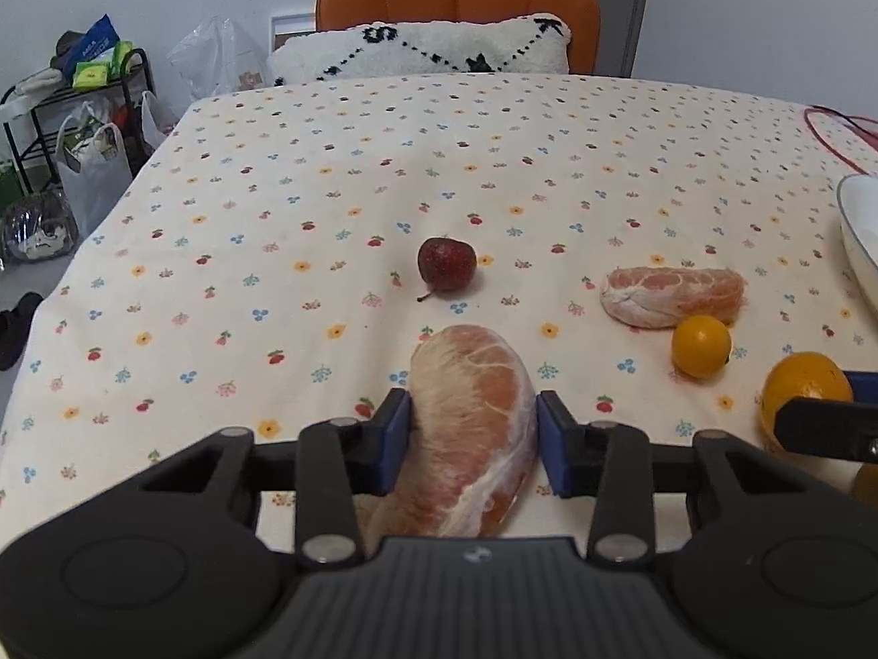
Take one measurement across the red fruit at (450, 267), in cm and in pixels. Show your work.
True size ~ 2.4 cm
Edges: (419, 269), (476, 267)
Apparent size = sqrt((476 - 419)**2 + (269 - 267)**2) = 57 px
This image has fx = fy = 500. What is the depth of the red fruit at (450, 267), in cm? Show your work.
Depth = focal length * true size / apparent size = 500 * 2.4 / 57 = 21.1 cm
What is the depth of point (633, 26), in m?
1.759
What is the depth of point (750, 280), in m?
0.241
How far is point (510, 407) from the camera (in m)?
0.143
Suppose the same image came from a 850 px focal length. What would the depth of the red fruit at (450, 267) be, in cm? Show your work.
Depth = focal length * true size / apparent size = 850 * 2.4 / 57 = 35.8 cm
